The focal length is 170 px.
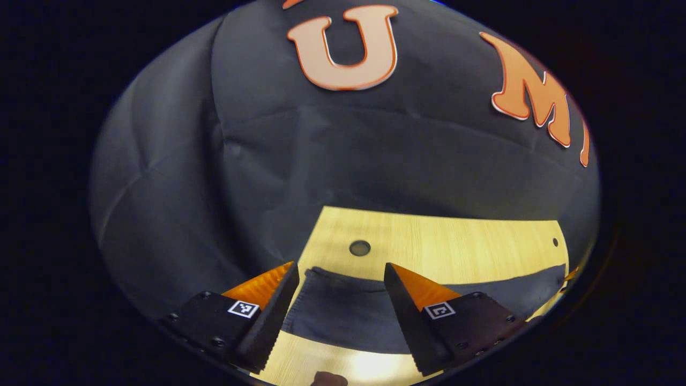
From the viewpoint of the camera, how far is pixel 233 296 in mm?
75

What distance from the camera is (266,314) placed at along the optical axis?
64mm

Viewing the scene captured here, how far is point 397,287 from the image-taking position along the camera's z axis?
0.106 meters

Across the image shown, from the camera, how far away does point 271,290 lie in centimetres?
9.2

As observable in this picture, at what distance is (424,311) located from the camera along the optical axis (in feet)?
0.206
